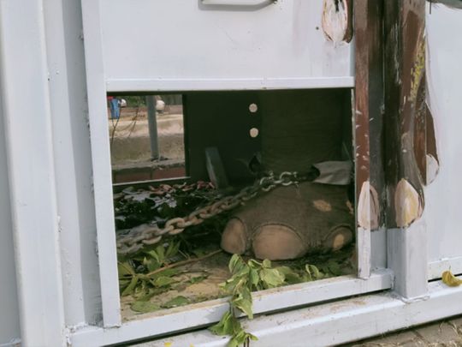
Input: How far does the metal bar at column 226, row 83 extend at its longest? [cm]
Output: Best guess, 58.2 centimeters.
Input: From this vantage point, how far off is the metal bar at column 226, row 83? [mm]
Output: Around 1873 millimeters.
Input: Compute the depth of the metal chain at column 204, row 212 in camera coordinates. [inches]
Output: Maybe 95.7 inches.
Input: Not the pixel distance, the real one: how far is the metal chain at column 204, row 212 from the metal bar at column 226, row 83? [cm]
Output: Looks like 65.4 centimeters.
